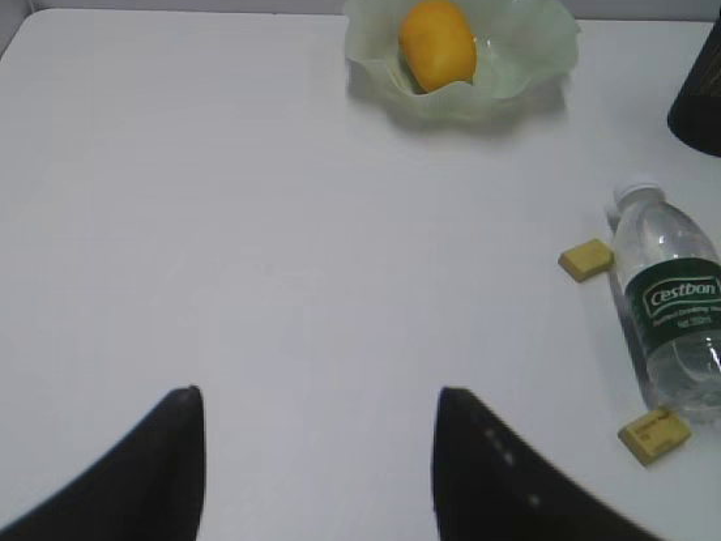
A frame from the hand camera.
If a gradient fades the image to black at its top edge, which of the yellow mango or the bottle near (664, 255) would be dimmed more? the yellow mango
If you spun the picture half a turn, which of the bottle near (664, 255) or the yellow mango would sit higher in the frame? the bottle
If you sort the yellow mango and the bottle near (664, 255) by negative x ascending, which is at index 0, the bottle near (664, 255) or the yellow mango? the bottle
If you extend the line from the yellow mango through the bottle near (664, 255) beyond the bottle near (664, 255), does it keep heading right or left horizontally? right
